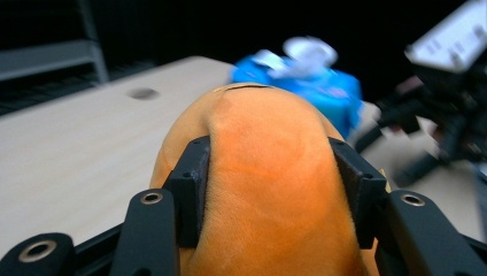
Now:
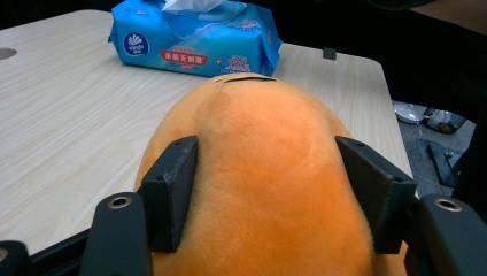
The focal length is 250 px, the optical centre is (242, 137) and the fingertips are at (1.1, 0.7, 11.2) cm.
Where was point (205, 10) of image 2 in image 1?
[300, 77]
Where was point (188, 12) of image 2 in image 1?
[286, 77]
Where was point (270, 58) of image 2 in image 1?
[353, 122]
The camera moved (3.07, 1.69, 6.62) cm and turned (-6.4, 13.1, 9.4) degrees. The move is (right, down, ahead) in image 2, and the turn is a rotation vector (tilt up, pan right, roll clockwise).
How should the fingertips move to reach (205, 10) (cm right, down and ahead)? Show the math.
In image 1: (300, 77)
Lens distortion: small
Without the rotation = (300, 77) rotated by (6.4, -13.1, -9.4) degrees = (230, 44)
Disparity in y = 44 − 10 = 34 px
Pixels from centre = 44 − 137 = -93 px
Depth = (focal length × move down − pixels from centre × move ahead) ÷ disparity = (250 × 1.69 − (-93) × 6.62) ÷ 34 = (422.5 − (-615.66)) ÷ 34 = 1038.16 ÷ 34 = 30.5 cm
Right of the camera = (x − centre x) × depth ÷ focal length = (205 − 242) × 30.5 ÷ 250 = -4.5 cm
Down from the camera = (y − centre y) × depth ÷ focal length = (10 − 137) × 30.5 ÷ 250 = -15.5 cm
From the fingertips = (right, down, depth) − fingertips = (-4.5, -15.5, 30.5) − (1.1, 0.7, 11.2) = (-5.6, -16.2, 19.3) cm
Would the fingertips close on that exact spot? no
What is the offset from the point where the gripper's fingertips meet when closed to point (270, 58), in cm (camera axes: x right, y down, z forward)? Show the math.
In image 1: (353, 122)
Lens distortion: small
Without the rotation = (353, 122) rotated by (6.4, -13.1, -9.4) degrees = (285, 83)
Disparity in y = 83 − 58 = 25 px
Pixels from centre = 83 − 137 = -54 px
Depth = (focal length × move down − pixels from centre × move ahead) ÷ disparity = (250 × 1.69 − (-54) × 6.62) ÷ 25 = (422.5 − (-357.48)) ÷ 25 = 779.98 ÷ 25 = 31.2 cm
Right of the camera = (x − centre x) × depth ÷ focal length = (270 − 242) × 31.2 ÷ 250 = 3.5 cm
Down from the camera = (y − centre y) × depth ÷ focal length = (58 − 137) × 31.2 ÷ 250 = -9.9 cm
From the fingertips = (right, down, depth) − fingertips = (3.5, -9.9, 31.2) − (1.1, 0.7, 11.2) = (2.4, -10.6, 20.0) cm
Would the fingertips close on that exact spot? no
